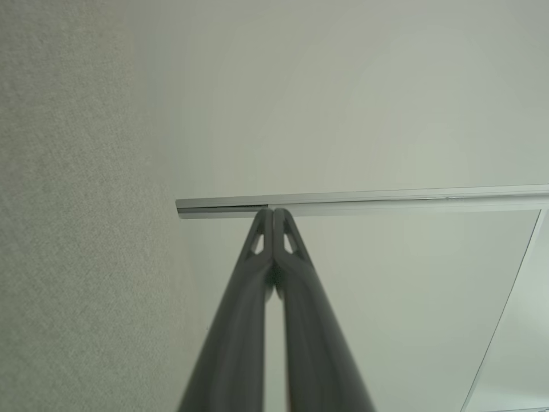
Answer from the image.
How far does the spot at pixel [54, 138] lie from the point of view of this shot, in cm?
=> 18.7
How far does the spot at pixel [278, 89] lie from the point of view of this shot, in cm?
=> 60.3
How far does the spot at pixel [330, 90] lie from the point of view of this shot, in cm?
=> 60.0
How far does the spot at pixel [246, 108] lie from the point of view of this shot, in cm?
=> 62.3
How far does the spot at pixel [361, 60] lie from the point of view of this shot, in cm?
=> 57.3
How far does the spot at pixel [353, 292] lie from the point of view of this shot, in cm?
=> 83.2
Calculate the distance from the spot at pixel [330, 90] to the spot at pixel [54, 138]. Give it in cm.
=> 53.8
